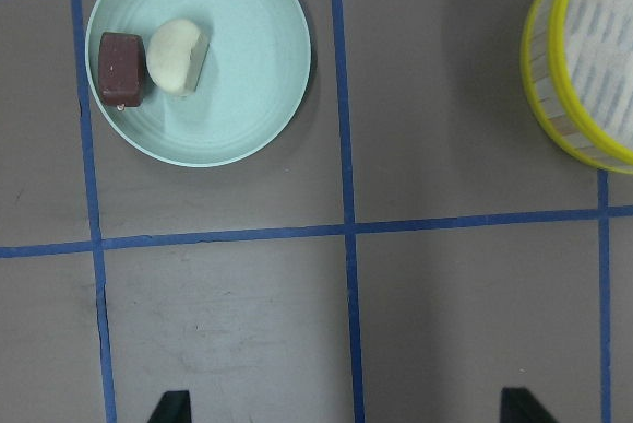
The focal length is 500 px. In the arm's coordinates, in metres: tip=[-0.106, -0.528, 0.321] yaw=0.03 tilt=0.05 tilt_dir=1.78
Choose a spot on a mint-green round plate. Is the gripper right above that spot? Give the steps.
Mint-green round plate: at (254, 72)
Going straight down, the gripper lands at: (319, 262)
Error right in the image ~ -0.059 m
Error up in the image ~ 0.177 m
Image right, in the arm's axes = (cos(yaw), sin(yaw)) = (cos(0.03), sin(0.03)) = (1.000, 0.030)
Image up, in the arm's axes = (-sin(yaw), cos(yaw)) = (-0.030, 1.000)
Move = error right * image right + error up * image up = -0.059 * (1.000, 0.030) + 0.177 * (-0.030, 1.000) = (-0.064, 0.175) m
New position = tip + move = (-0.106, -0.528) + (-0.064, 0.175) = (-0.170, -0.353) m
Distance to move = sqrt((-0.064)**2 + 0.175**2) = 0.186 m
Lined up (within 0.02 m)? 0.186 >= 0.02, so no
